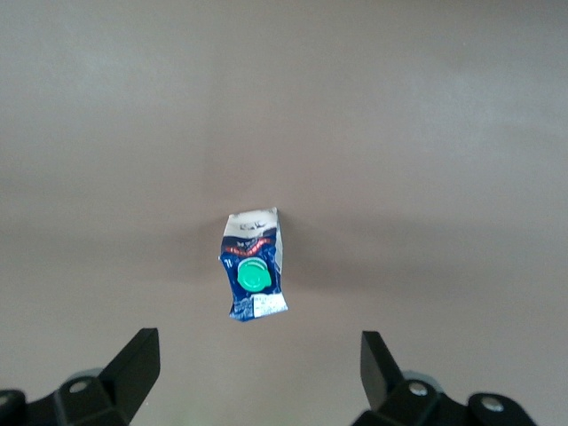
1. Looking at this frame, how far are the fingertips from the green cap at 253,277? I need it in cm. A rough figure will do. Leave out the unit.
19
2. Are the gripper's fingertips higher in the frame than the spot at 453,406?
yes
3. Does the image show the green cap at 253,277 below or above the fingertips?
above
